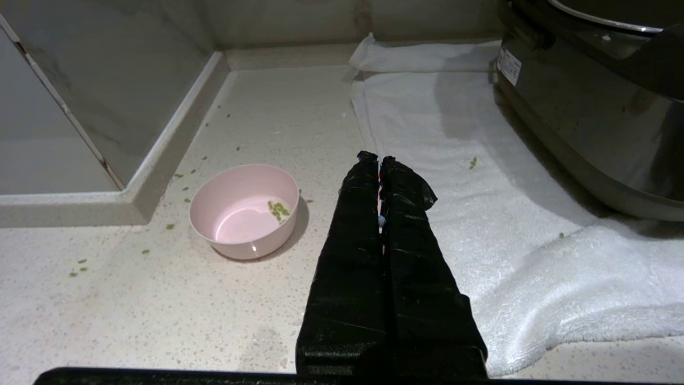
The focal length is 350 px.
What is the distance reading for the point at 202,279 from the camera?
36.5 centimetres

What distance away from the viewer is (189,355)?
314 millimetres

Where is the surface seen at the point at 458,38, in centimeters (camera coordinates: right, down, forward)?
(22.2, -30.4, 66.1)

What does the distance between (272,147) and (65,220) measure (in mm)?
270

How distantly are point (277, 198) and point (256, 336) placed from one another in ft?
0.53

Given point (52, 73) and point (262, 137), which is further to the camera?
point (262, 137)

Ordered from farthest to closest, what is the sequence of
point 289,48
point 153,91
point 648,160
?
point 289,48, point 153,91, point 648,160

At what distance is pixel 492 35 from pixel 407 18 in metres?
0.16

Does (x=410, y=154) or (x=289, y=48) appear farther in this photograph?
(x=289, y=48)

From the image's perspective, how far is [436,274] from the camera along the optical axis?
84mm

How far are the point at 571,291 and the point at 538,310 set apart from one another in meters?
0.04

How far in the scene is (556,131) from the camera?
0.38 meters

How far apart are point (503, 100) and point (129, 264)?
21.77 inches

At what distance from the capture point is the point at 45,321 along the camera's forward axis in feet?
1.15

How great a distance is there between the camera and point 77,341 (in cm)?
33.1

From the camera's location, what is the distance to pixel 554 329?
296mm

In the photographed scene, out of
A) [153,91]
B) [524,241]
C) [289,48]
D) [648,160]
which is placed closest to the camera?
[648,160]

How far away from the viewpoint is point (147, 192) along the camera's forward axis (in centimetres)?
42.3

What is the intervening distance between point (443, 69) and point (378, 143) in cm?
21.3

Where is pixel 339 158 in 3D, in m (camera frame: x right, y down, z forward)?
(-0.002, -0.056, 0.486)

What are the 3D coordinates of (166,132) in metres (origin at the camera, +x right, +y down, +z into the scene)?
(-0.239, -0.092, 0.483)

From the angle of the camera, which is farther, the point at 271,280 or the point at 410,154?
the point at 410,154

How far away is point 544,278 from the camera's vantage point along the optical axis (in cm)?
32.5
